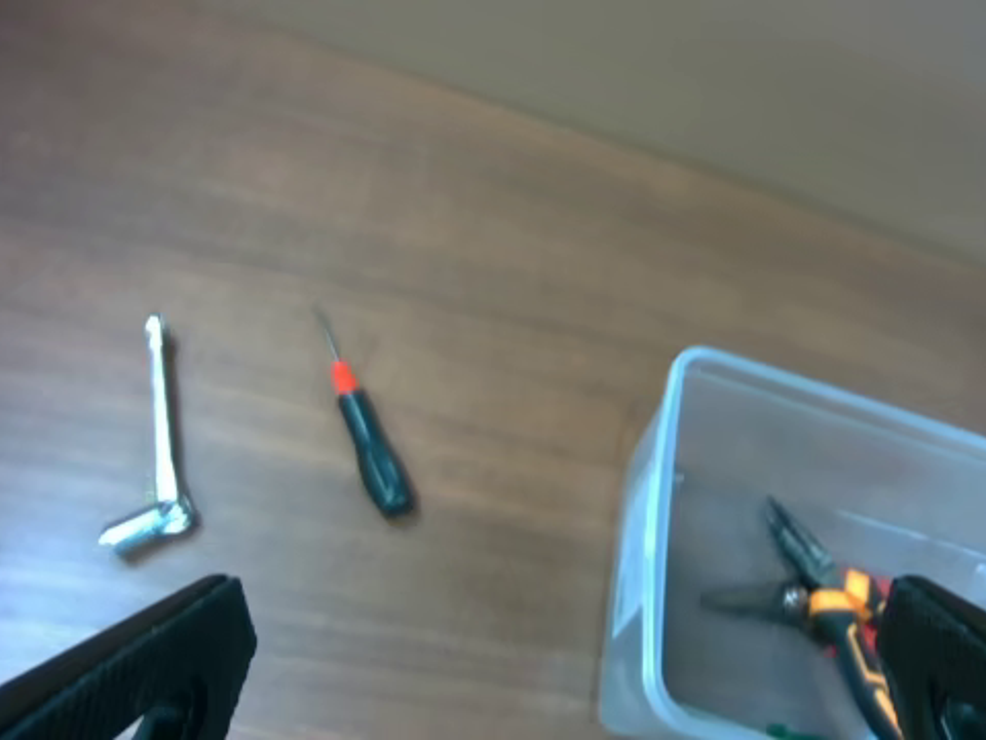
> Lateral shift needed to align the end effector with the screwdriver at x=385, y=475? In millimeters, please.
For the screwdriver at x=385, y=475: 97 mm to the left.
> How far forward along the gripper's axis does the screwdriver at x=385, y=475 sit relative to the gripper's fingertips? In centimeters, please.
Roughly 21.9 cm.
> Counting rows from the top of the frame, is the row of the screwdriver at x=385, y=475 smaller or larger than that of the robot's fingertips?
The row number is smaller for the screwdriver at x=385, y=475.
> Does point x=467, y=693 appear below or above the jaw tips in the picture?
In the picture, point x=467, y=693 is below the jaw tips.
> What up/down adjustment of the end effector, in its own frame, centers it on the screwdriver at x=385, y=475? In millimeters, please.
The TCP, moving up or down in gripper coordinates to center on the screwdriver at x=385, y=475, needs to go 130 mm down.
